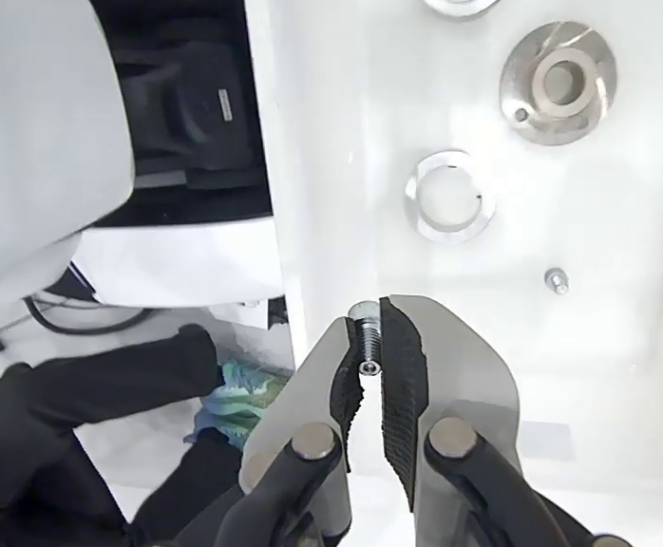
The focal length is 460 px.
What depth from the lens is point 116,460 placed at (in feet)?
4.836

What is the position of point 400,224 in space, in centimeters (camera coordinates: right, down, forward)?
(3.7, -2.9, 27.2)

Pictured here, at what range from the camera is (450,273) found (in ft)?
0.892

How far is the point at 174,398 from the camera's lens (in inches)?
38.48

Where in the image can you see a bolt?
(364,342)

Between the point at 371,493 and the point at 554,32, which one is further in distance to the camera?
the point at 371,493

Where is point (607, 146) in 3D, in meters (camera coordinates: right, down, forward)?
(0.141, -0.068, 0.224)

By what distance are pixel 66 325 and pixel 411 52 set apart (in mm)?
1353

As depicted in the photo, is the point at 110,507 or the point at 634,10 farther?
the point at 110,507

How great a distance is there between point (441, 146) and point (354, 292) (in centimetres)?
10.3

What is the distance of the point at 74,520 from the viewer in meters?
0.909

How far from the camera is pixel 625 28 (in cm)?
20.6

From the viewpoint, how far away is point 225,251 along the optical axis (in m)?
0.715

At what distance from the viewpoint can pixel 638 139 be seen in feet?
0.714

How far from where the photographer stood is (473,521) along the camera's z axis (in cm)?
7.2

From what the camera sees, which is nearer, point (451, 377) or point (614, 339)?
point (451, 377)

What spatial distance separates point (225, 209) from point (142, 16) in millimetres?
260

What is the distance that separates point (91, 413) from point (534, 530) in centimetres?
96.5
